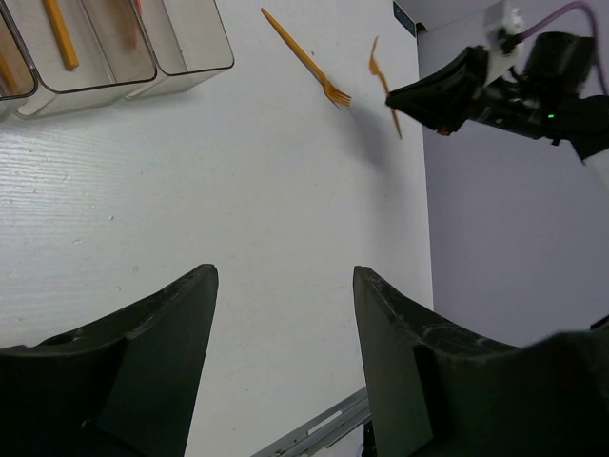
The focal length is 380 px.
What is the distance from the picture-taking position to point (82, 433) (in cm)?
6.4

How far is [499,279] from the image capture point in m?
0.78

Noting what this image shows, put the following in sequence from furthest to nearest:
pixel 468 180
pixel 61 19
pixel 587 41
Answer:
pixel 468 180
pixel 587 41
pixel 61 19

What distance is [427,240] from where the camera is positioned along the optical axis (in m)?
0.79

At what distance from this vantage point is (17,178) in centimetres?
24.6

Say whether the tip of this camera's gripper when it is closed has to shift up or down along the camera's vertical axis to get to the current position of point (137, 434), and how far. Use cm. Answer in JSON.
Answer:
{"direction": "down", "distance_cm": 2.7}

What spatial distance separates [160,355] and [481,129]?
862mm

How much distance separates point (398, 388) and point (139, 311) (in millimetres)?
65

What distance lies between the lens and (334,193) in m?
0.53

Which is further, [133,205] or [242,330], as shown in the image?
[242,330]

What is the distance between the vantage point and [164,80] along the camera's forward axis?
0.28 meters

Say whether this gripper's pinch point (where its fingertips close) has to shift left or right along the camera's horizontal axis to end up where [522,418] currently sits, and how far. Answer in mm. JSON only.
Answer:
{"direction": "right", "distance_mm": 31}

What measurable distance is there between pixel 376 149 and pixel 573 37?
28.9 centimetres

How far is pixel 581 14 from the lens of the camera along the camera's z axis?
686 mm

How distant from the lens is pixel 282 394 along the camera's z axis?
42.7 cm

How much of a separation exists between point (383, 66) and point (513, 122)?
0.28m

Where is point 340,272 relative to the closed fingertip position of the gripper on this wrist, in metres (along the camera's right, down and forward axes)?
(0.066, 0.040, 0.379)

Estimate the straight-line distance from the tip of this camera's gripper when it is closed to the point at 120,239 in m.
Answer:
0.20

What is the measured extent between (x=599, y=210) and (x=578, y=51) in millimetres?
369

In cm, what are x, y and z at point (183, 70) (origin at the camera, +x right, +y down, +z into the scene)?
(-10.7, -15.1, 34.7)

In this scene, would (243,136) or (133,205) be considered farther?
(243,136)

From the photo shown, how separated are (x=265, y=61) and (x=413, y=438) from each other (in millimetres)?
439

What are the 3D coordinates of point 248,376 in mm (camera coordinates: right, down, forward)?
(-51, 151, 390)

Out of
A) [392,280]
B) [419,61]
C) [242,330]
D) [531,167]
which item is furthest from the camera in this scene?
[419,61]

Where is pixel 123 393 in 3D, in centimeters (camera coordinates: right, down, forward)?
(-3.4, 3.2, 7.3)

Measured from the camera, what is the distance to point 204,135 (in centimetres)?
36.3

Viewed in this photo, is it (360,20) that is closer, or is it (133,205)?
(133,205)
